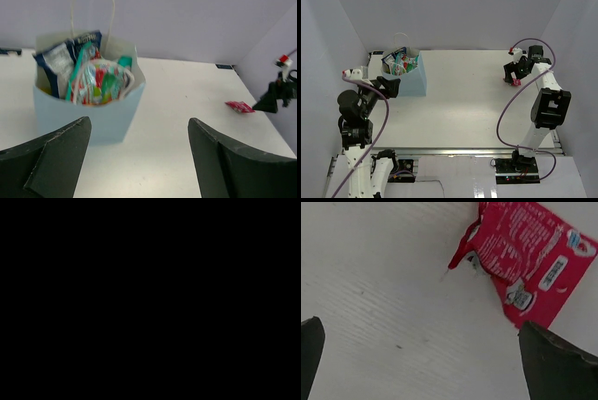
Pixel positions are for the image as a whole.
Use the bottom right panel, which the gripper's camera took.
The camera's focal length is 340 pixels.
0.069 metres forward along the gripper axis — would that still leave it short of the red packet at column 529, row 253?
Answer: yes
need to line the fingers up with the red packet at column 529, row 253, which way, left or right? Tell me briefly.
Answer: Right.
